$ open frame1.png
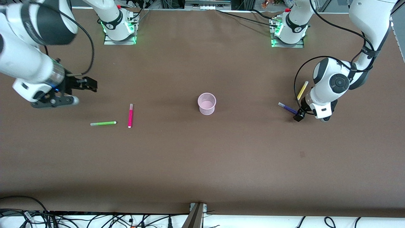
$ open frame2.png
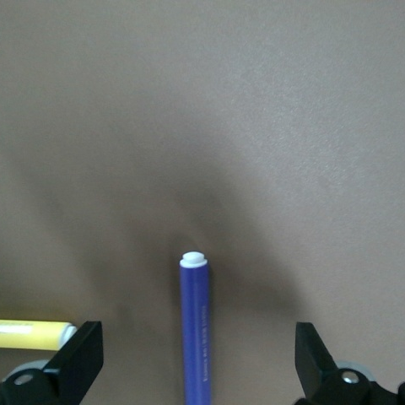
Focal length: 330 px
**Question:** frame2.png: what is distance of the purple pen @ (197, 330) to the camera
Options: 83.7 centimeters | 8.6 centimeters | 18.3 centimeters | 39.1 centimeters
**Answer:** 18.3 centimeters

